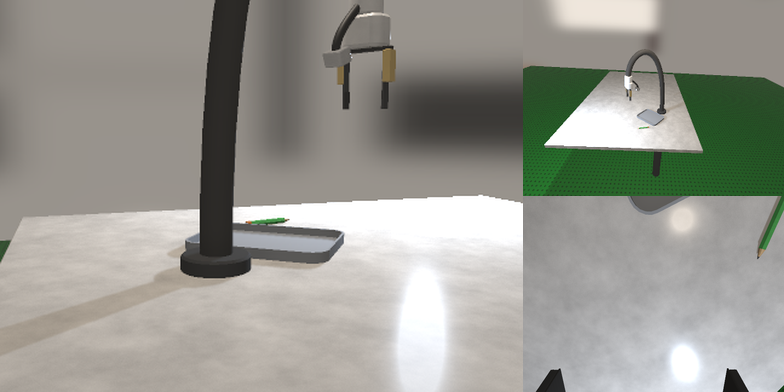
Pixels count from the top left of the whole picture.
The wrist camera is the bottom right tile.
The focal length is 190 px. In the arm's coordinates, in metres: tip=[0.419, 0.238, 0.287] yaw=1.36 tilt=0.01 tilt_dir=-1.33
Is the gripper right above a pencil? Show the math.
Pencil: at (771, 227)
Spot straight below the gripper: (651, 268)
Gap right in the picture ≈ 0.154 m
Gap up in the picture ≈ 0.056 m
Picture right, in the arm's axes = (cos(yaw), sin(yaw)) = (cos(1.36), sin(1.36)) = (0.209, 0.978)
Picture up, in the arm's axes = (-sin(yaw), cos(yaw)) = (-0.978, 0.209)
Move = gap right × picture right + gap up × picture up = 0.154 × (0.209, 0.978) + 0.056 × (-0.978, 0.209) = (-0.023, 0.162) m
Goal = tip + move = (0.419, 0.238) + (-0.023, 0.162) = (0.396, 0.400) m
Distance to move = √((-0.023)² + 0.162²) = 0.164 m
Lined up (within 0.02 m)? 0.164 ≥ 0.02, so no
